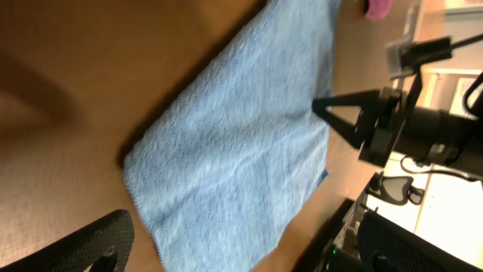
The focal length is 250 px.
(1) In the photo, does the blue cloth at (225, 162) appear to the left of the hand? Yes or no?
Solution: yes
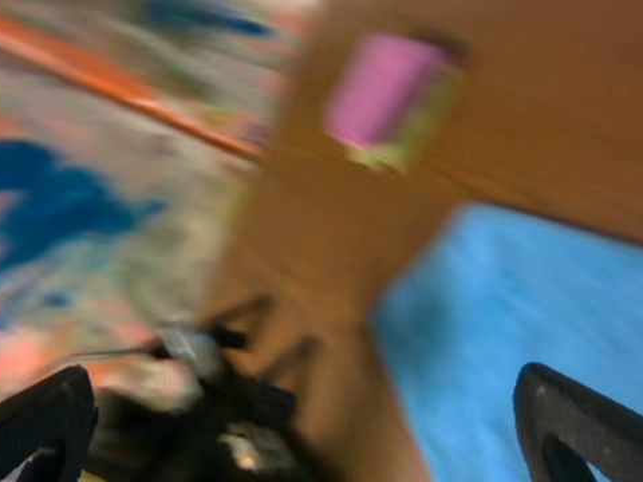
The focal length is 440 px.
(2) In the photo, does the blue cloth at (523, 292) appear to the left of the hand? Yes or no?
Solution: no
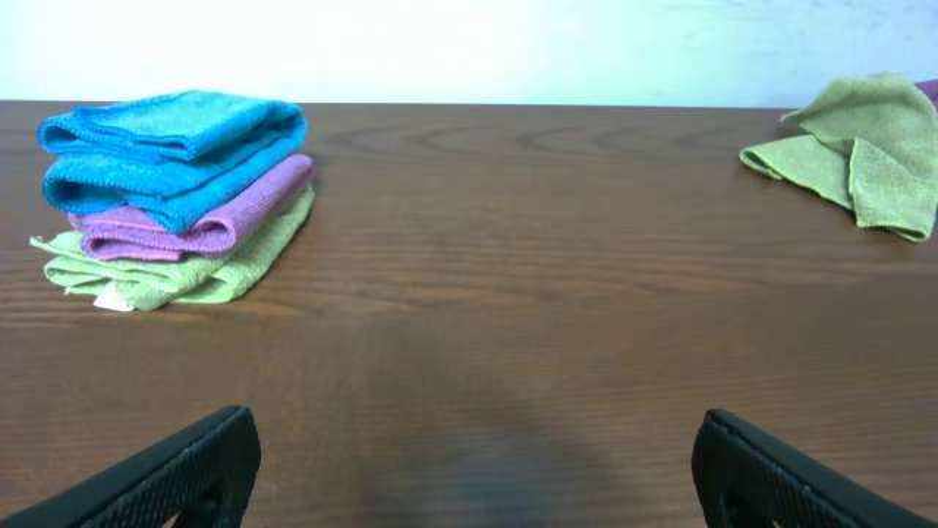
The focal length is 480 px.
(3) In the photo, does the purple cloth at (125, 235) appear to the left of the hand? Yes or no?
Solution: yes
